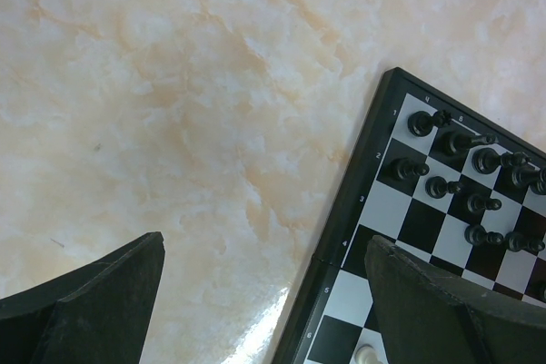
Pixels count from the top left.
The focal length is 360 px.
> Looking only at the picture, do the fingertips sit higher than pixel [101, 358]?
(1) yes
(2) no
(1)
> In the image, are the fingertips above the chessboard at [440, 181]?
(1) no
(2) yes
(1)
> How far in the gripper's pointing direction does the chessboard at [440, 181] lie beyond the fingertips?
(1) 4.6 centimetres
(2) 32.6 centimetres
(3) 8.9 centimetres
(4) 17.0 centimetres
(3)
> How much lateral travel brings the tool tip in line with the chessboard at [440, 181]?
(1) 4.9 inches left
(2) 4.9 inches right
(2)
